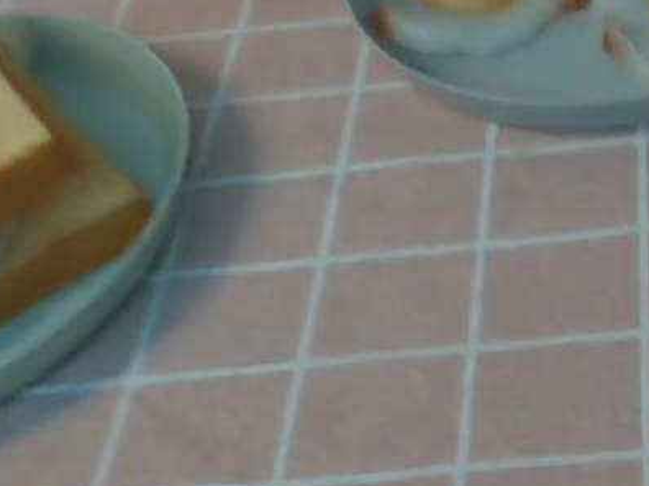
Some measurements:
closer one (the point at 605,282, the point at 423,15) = The point at 605,282.
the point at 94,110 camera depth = 0.52 m.
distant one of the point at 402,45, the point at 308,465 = The point at 402,45.
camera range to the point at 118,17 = 0.57 m.
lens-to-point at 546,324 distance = 0.41 m.
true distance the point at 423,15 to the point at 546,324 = 0.15 m.
